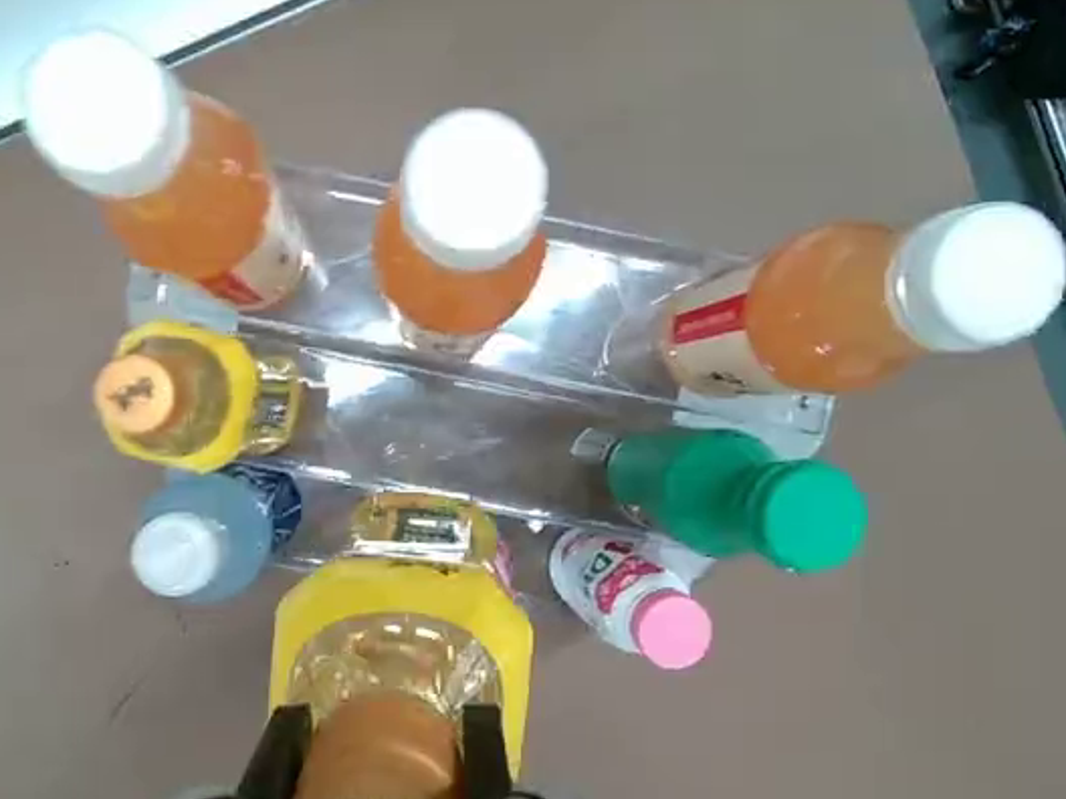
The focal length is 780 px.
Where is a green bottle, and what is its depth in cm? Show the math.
Position in the image: (711, 489)
Endpoints: (726, 556), (747, 435)
Span in pixels = sqrt((747 - 726)^2 + (556 - 435)^2) = 123 px
Physical span: about 5.9 cm
Distance from the camera = focal length * physical span / span in pixels = 780 * 5.9 / 123 = 37.4 cm
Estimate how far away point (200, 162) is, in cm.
23.8
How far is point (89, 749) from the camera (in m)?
0.60
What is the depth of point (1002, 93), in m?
1.40
